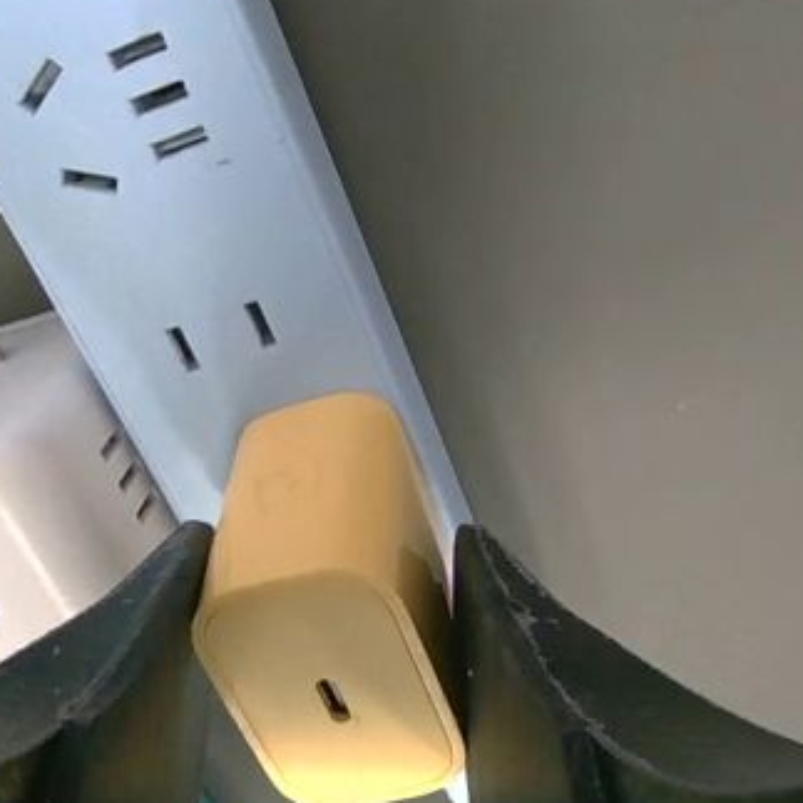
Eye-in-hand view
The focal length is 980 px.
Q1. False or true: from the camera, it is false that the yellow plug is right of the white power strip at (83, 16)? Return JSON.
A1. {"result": "false"}

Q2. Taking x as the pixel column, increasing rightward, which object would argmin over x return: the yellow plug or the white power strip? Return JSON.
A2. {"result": "the white power strip"}

